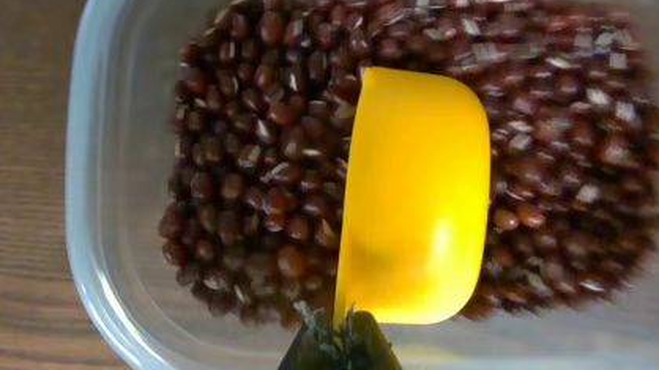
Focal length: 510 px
(1) Farther one, pixel column 62, row 139 or pixel column 528, row 284?
Solution: pixel column 62, row 139
(2) i need the depth for pixel column 539, row 159
In inches, please.
Solution: 5.5
(3) Which sits further from the lens, pixel column 467, row 356 or pixel column 539, row 131?
Solution: pixel column 467, row 356
